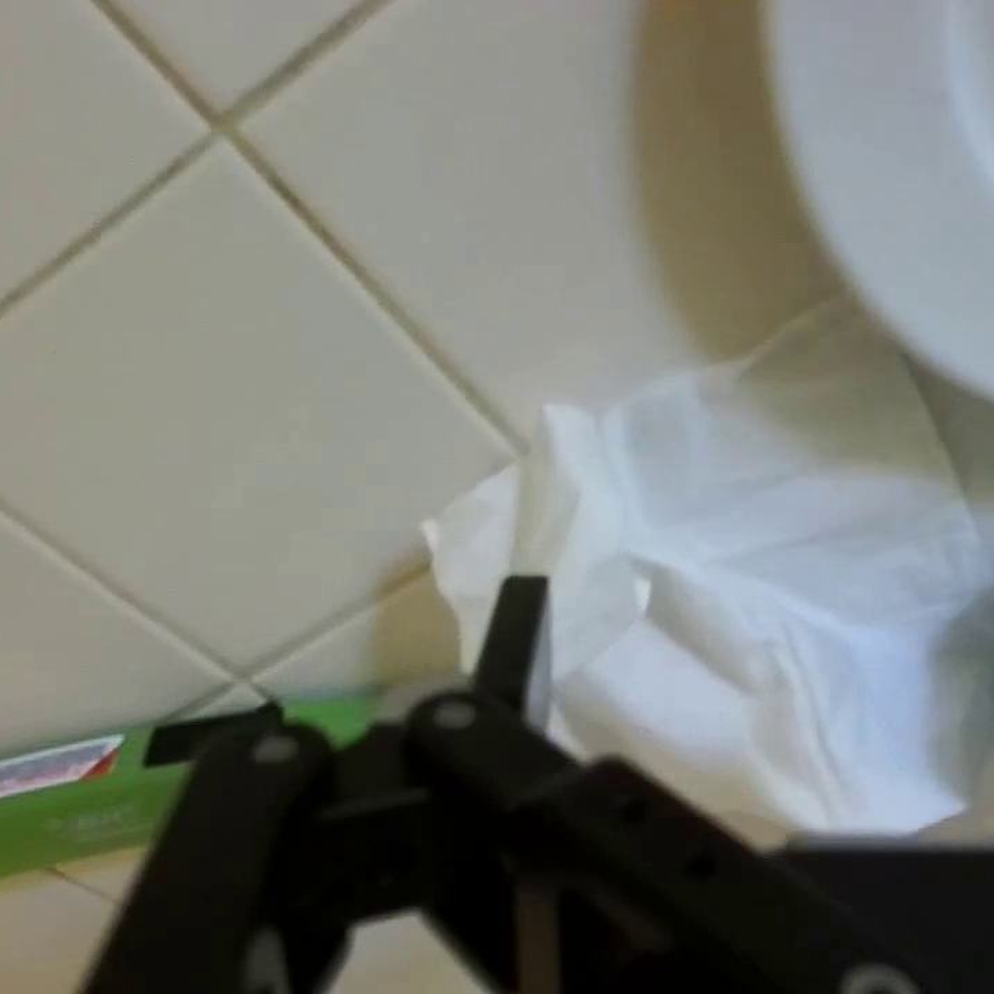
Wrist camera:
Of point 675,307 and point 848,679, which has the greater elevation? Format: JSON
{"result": "point 848,679"}
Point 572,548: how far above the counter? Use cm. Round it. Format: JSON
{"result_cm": 2}
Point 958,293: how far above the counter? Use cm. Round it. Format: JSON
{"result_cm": 2}
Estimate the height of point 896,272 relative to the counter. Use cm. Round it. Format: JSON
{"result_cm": 2}
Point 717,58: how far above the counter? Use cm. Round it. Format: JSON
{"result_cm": 0}
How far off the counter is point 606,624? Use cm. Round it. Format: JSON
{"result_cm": 3}
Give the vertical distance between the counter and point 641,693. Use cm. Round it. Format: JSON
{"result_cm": 4}
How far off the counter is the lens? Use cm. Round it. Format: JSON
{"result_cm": 21}
